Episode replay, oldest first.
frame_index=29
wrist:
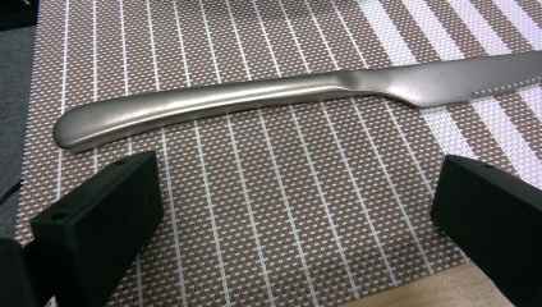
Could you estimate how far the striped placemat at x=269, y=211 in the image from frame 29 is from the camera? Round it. It's roughly 0.10 m from the lens.
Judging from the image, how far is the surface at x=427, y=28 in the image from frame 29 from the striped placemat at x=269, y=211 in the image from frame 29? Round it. About 0.12 m apart.
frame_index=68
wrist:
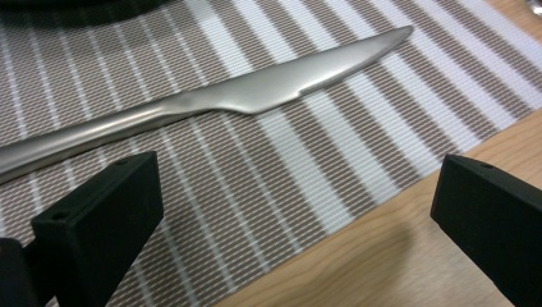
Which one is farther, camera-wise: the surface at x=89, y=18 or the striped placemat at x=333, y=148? I'd go with the surface at x=89, y=18.
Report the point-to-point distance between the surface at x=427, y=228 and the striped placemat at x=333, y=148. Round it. About 0.05 m, straight-line.
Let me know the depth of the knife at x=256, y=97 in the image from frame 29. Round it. Roughly 0.11 m from the viewpoint.
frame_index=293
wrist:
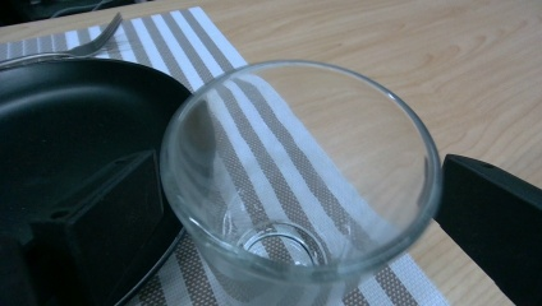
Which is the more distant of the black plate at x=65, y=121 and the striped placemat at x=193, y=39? The striped placemat, by depth.
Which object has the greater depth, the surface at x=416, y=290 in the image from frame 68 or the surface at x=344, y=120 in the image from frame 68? That's the surface at x=344, y=120 in the image from frame 68.
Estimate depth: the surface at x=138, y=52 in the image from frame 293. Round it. Approximately 0.28 m.
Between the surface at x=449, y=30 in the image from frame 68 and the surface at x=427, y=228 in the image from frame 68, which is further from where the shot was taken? The surface at x=449, y=30 in the image from frame 68 is further away.
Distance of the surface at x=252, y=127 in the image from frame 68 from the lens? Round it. It's about 0.12 m away.
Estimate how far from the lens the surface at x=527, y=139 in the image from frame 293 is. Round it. Approximately 0.22 m.
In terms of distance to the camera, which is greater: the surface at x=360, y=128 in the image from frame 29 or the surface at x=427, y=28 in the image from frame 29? That would be the surface at x=427, y=28 in the image from frame 29.
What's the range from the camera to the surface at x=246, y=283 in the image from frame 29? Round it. Looks like 0.09 m.
